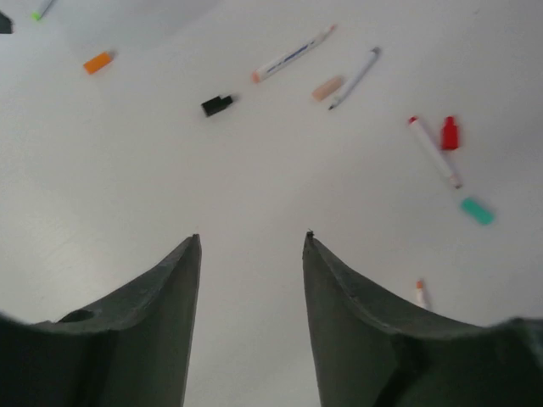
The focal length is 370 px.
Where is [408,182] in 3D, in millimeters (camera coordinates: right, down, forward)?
(139, -21, 378)

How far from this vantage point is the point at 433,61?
0.41 meters

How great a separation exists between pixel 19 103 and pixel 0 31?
0.14m

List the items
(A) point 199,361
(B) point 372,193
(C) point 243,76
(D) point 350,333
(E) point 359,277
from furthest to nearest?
1. (C) point 243,76
2. (B) point 372,193
3. (A) point 199,361
4. (E) point 359,277
5. (D) point 350,333

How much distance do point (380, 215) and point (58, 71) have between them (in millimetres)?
395

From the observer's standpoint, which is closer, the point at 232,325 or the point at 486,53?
the point at 232,325

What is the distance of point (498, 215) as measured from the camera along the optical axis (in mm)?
369

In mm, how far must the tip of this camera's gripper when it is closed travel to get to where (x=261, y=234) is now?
220

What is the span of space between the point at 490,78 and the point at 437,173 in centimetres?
12.5

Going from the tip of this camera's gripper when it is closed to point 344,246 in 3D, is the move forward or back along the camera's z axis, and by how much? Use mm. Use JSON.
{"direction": "forward", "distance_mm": 216}

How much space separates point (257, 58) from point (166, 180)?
170 millimetres

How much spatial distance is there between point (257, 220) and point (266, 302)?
0.08 meters

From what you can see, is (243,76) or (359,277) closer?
(359,277)

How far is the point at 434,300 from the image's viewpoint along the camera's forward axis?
35.3 cm

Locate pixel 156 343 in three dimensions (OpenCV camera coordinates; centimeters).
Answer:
(-2.5, 3.1, 7.9)

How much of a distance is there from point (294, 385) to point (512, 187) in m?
0.29

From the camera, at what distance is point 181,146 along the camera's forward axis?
15.33 inches

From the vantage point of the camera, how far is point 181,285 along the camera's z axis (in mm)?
106

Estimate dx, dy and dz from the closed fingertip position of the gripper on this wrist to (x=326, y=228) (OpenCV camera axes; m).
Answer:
(0.062, 0.008, 0.220)

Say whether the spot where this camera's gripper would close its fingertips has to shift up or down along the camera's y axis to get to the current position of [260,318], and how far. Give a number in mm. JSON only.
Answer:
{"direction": "down", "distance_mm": 94}

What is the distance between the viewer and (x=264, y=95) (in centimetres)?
40.0

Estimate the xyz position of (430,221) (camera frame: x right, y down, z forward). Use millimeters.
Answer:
(157, 18, 369)

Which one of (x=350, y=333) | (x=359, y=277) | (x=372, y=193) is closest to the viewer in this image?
(x=350, y=333)

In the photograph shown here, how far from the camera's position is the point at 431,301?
1.158 ft

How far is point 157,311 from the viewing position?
0.261ft

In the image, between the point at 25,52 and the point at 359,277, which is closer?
the point at 359,277

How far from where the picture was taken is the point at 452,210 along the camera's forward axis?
371 millimetres
